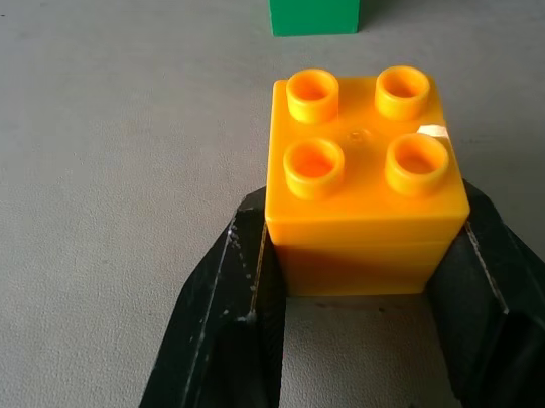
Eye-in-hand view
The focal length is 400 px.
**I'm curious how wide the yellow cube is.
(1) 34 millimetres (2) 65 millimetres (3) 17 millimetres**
(1)

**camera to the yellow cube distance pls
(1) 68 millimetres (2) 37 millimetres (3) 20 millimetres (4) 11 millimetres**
(1)

